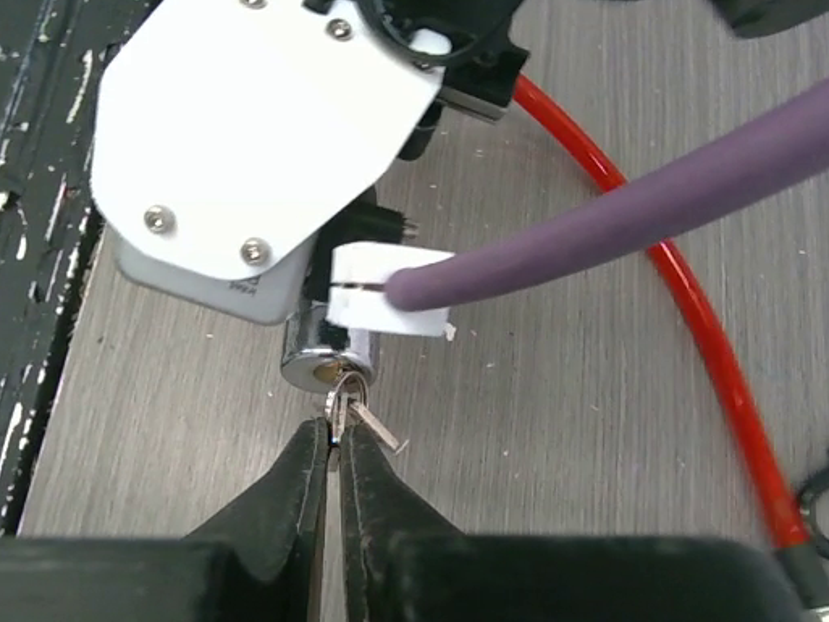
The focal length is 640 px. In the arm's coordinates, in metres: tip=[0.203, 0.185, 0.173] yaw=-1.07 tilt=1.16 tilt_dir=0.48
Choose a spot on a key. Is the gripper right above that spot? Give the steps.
Key: pixel (356, 409)
Going straight down, the gripper lands at: (325, 494)
Offset right in the image ≈ 0.006 m
Offset up in the image ≈ 0.007 m
Image right, in the arm's axes = (cos(yaw), sin(yaw)) = (cos(-1.07), sin(-1.07)) = (0.480, -0.877)
Image up, in the arm's axes = (-sin(yaw), cos(yaw)) = (0.877, 0.480)
Move = offset right * image right + offset up * image up = 0.006 * (0.480, -0.877) + 0.007 * (0.877, 0.480) = (0.009, -0.002) m
Target = tip + move = (0.203, 0.185) + (0.009, -0.002) = (0.212, 0.183) m
Length of the move = sqrt(0.009^2 + (-0.002)^2) = 0.009 m
Lined up (within 0.02 m)? 0.009 < 0.02, so yes
